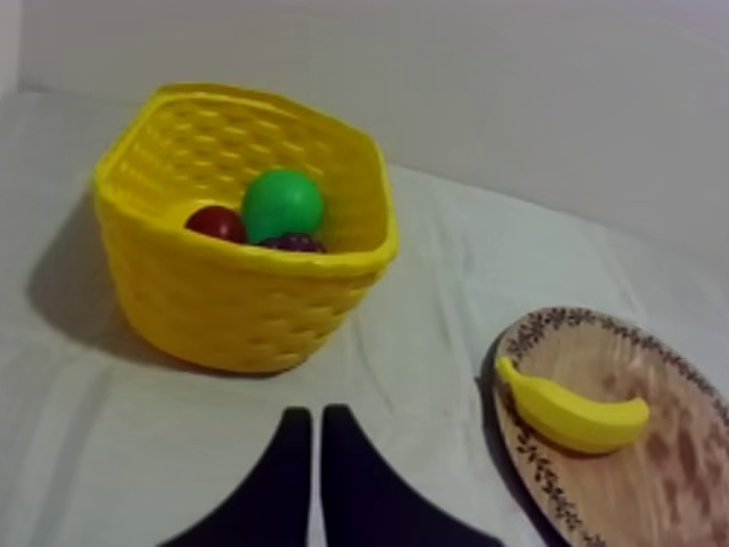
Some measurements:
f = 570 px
<question>Edge to edge, how wide is the yellow basket at (236,306)?
A) 17.6 cm
B) 34.5 cm</question>
<answer>A</answer>
<question>For this image, determine the depth of the yellow basket at (236,306).
A) 14.0 cm
B) 6.5 cm
C) 30.3 cm</question>
<answer>C</answer>
